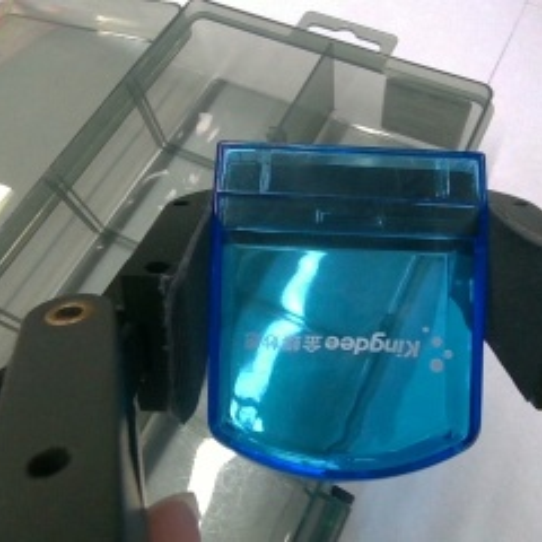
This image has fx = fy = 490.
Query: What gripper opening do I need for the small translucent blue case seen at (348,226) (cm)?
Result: Approximately 5.3 centimeters.
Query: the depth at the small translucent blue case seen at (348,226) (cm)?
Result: Approximately 9.7 centimeters.
